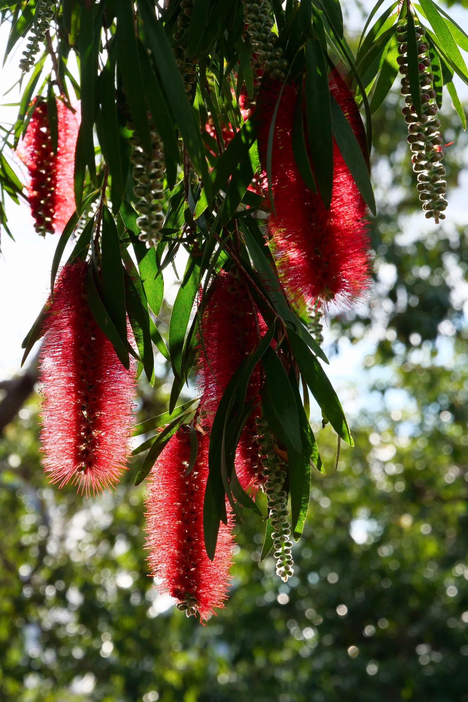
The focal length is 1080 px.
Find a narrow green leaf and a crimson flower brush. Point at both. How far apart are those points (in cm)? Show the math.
Narrow green leaf: pixel (319, 119), depth ≈ 54.9 cm
Crimson flower brush: pixel (305, 217), depth ≈ 55.5 cm
Gap in the image plane ≈ 4.9 cm
Depth gap = 55.5 - 54.9 = 0.6 cm
Total distance = sqrt(gap in the image plane^2 + depth gap^2) = sqrt(4.9^2 + 0.6^2) = 4.9 cm
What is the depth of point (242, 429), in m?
0.599
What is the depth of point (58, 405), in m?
0.609
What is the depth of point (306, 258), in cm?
55.9
